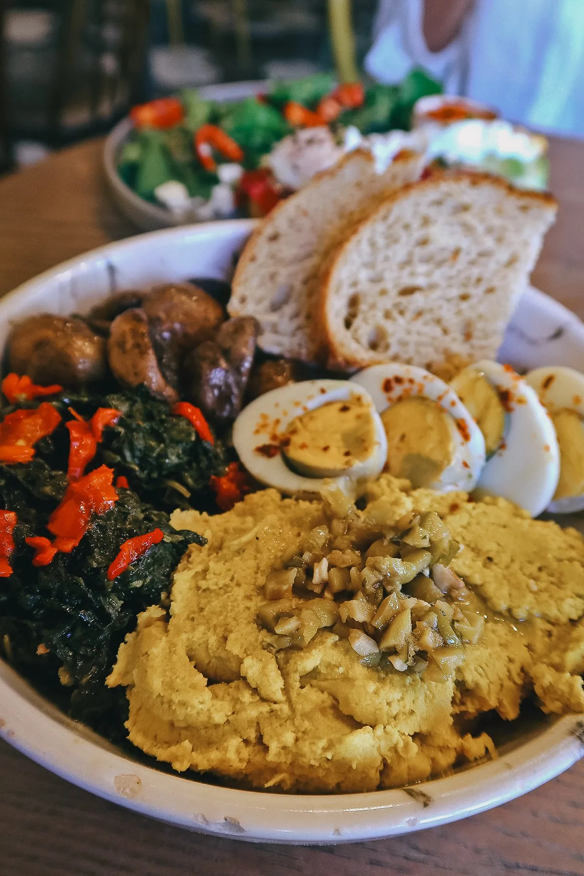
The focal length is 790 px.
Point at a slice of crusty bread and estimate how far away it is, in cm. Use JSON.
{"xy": [432, 272], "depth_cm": 33.0}
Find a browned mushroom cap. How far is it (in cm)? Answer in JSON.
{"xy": [57, 351], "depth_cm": 27.4}
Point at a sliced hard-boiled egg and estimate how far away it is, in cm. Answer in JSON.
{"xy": [312, 436], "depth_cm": 28.5}
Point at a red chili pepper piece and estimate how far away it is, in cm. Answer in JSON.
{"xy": [82, 507], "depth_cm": 23.6}
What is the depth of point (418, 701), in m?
0.213
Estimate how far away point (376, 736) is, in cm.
20.6
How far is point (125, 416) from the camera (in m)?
0.269
